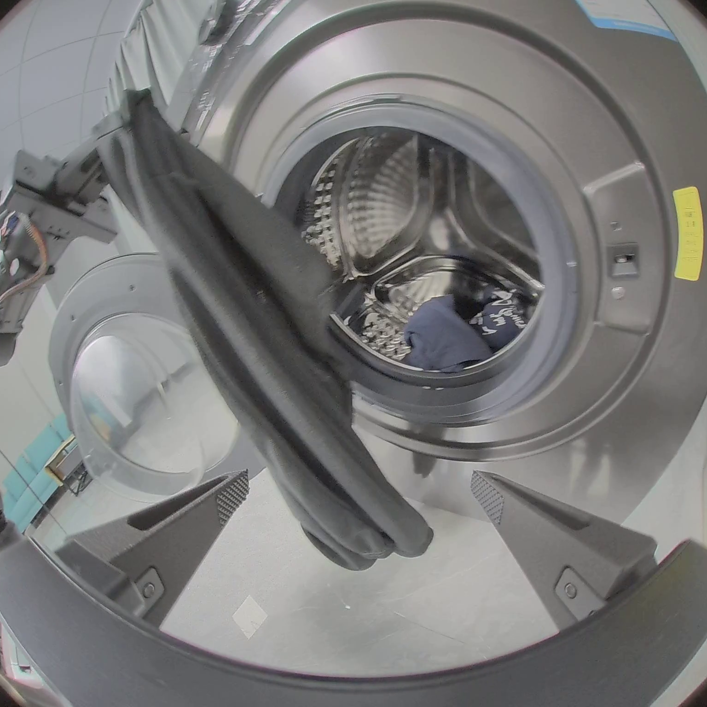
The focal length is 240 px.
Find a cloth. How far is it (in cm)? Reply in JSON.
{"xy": [444, 344], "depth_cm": 31.0}
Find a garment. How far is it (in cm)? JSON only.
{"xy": [502, 317], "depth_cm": 39.8}
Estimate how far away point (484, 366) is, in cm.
27.2
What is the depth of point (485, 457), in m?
0.26
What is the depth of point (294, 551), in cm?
47.2
